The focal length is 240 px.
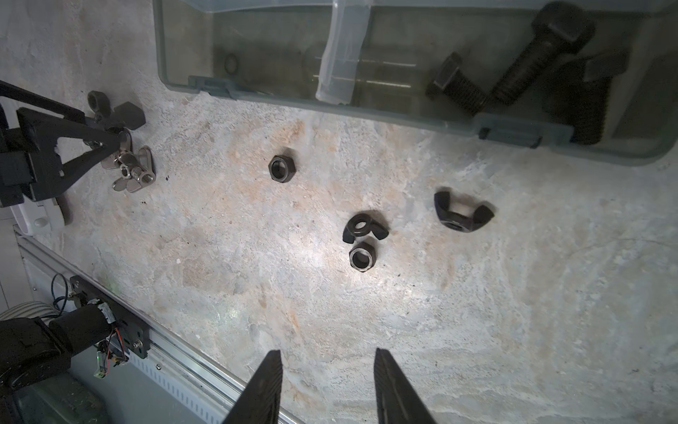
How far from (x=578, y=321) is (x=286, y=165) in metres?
0.239

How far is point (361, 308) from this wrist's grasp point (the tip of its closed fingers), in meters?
0.138

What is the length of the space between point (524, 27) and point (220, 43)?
0.224 metres

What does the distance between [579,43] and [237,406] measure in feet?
0.660

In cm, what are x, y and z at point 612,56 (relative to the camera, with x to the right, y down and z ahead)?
(13.1, -7.4, 11.0)

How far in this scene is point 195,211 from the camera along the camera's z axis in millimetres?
281

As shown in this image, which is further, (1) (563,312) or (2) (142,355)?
(2) (142,355)

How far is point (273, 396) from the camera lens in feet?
0.241

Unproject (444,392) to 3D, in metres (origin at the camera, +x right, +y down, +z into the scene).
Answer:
(0.105, 0.140, 0.215)

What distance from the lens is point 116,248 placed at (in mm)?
373

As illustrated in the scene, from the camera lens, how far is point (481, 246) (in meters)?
0.173

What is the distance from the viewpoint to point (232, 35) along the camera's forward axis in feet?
0.668

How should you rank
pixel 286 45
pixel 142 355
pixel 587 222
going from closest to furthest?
pixel 587 222, pixel 286 45, pixel 142 355

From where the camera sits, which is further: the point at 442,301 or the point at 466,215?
the point at 442,301

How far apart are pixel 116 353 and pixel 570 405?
62.8 cm

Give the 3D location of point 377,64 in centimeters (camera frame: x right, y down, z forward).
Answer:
(3.5, -10.8, 16.7)

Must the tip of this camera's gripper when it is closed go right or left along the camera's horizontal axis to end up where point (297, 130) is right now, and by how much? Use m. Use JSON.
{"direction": "left", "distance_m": 0.026}

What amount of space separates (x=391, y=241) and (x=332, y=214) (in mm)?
56

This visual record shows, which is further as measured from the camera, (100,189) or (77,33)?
(100,189)

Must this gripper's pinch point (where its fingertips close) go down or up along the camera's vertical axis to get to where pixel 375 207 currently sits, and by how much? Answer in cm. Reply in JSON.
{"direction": "up", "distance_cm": 6.6}

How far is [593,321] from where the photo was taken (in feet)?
0.520

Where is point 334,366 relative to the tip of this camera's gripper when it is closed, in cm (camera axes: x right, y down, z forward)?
(0.8, 9.1, 16.4)

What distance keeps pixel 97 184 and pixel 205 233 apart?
21.1 centimetres

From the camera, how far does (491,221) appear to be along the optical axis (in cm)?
16.7

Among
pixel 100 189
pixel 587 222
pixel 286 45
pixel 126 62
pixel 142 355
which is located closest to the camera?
pixel 587 222

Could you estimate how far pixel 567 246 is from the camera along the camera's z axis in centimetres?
15.4

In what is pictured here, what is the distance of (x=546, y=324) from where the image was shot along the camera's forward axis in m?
0.170
